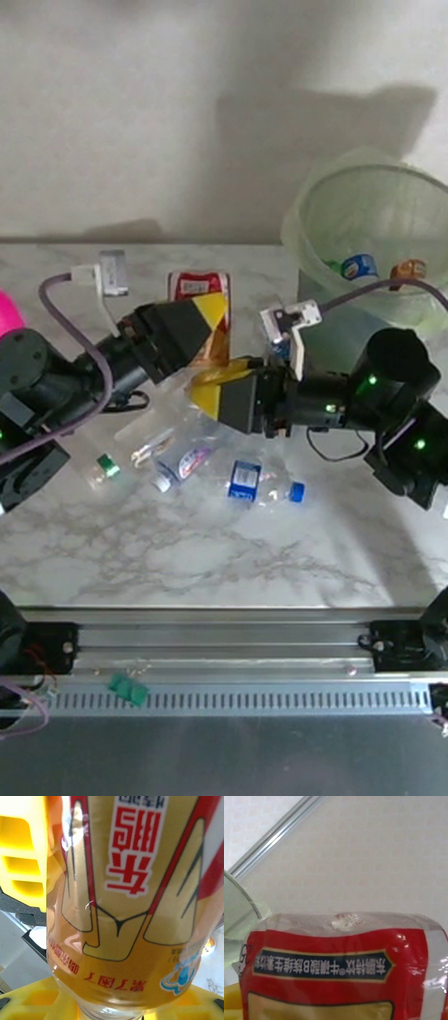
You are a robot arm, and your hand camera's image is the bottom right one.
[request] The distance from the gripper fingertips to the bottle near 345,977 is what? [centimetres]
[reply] About 4.2 centimetres.
